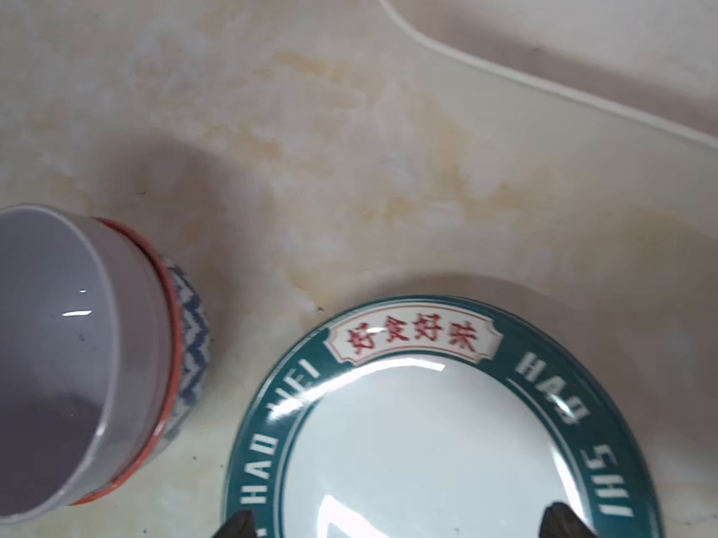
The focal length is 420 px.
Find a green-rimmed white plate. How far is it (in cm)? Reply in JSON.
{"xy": [425, 422], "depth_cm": 20.0}
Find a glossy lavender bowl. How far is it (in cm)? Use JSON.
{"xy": [45, 336], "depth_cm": 21.9}
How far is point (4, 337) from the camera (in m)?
0.206
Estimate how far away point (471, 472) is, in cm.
19.2
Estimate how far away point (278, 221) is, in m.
0.235
